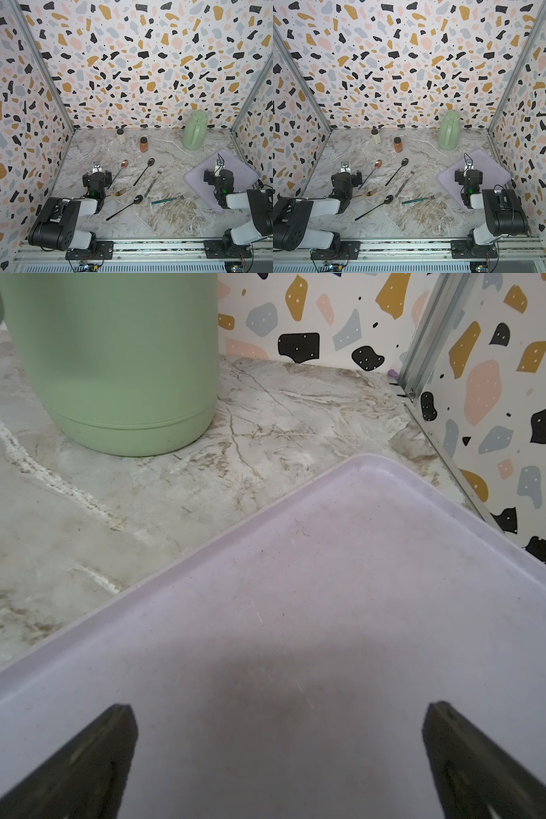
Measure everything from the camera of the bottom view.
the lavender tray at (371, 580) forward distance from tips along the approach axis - 109 millimeters.
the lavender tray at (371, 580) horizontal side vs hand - Right.
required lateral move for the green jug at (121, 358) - Left.
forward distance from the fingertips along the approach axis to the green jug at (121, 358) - 140 millimeters.
